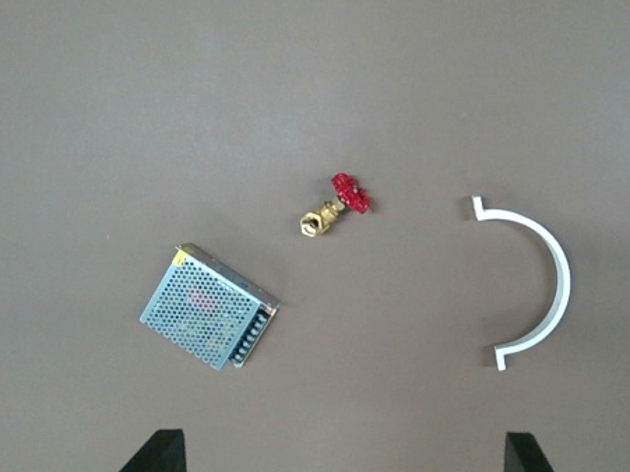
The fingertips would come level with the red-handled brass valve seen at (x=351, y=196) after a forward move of 42.1 cm.
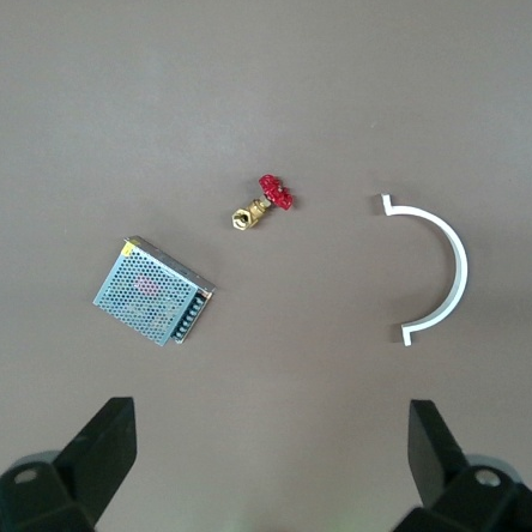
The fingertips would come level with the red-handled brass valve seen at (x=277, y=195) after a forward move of 41.2 cm.
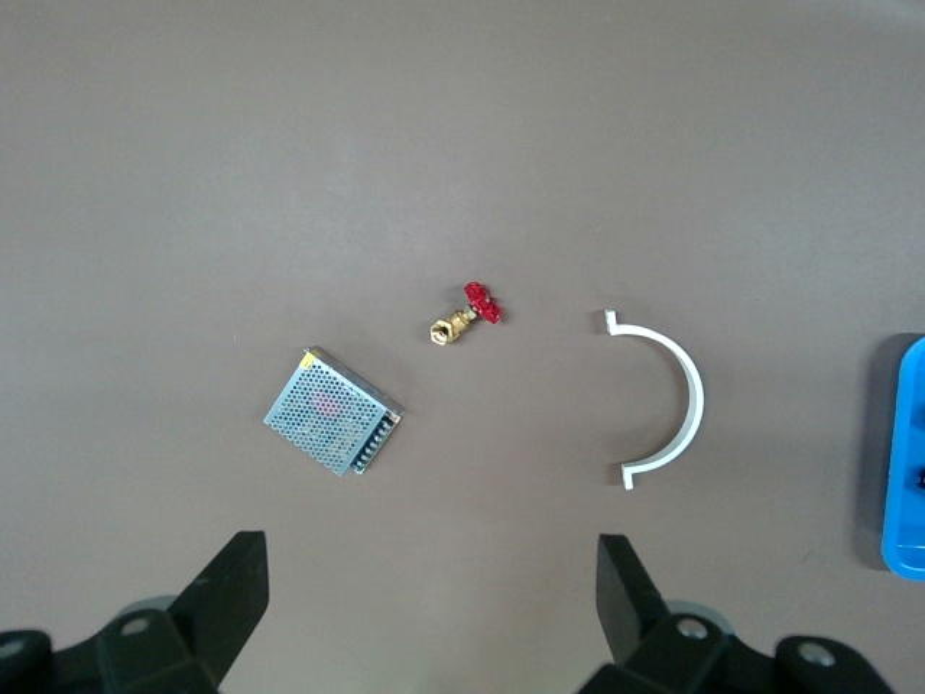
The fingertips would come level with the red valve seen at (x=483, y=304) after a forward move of 43.4 cm.
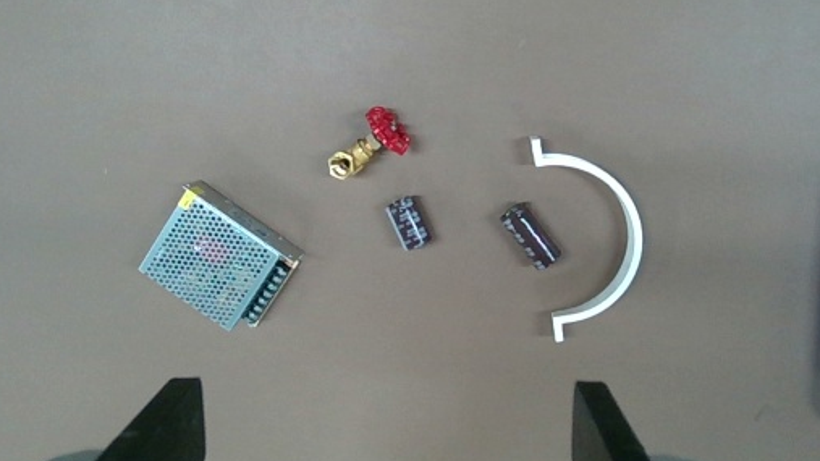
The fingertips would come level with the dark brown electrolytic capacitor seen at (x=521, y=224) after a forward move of 43.0 cm.
